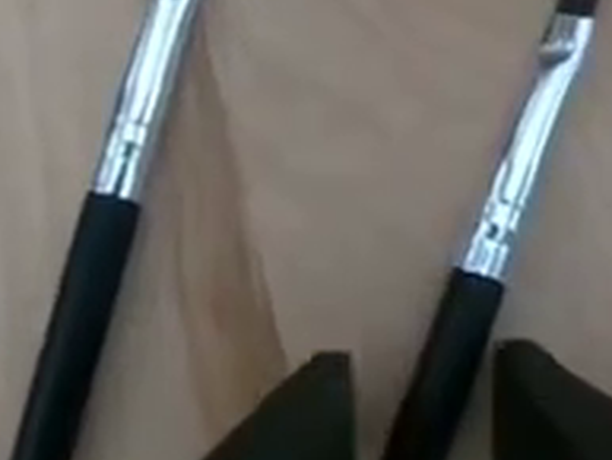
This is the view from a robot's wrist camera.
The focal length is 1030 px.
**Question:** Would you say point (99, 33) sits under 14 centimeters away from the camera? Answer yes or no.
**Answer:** Yes

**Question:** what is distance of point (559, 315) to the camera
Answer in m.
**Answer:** Approximately 0.092 meters

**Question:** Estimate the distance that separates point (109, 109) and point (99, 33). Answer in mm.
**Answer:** Approximately 7 millimeters

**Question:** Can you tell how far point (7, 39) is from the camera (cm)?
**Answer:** Approximately 9.6 centimeters

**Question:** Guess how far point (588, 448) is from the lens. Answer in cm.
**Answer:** Approximately 7.6 centimeters

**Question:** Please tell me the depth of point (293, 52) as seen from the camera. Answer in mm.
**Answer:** Approximately 94 millimeters

